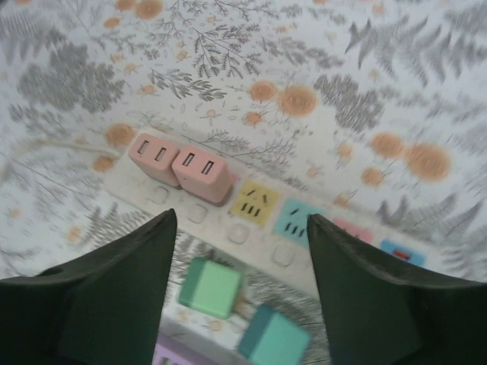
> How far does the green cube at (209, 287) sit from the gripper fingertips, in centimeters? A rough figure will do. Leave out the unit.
12
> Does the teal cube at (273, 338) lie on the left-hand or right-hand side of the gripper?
right
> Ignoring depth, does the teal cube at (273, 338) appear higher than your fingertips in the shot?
no
